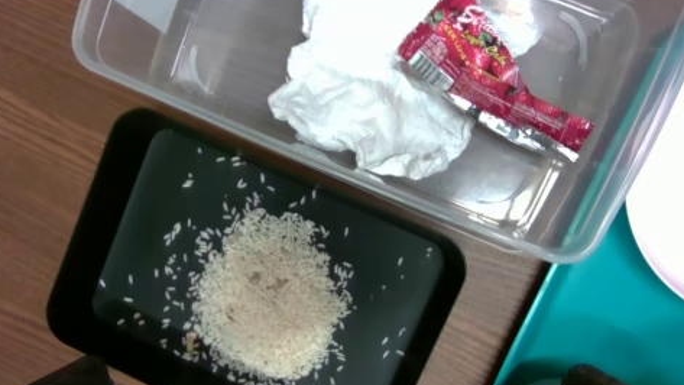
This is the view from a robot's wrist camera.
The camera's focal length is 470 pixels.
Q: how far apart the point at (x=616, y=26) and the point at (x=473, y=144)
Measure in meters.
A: 0.126
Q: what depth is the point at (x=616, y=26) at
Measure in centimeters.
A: 33.4
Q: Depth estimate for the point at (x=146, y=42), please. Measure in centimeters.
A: 34.2
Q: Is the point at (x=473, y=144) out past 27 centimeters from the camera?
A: yep
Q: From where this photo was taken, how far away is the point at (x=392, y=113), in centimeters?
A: 33.3
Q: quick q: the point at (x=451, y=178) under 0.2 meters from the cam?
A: nope
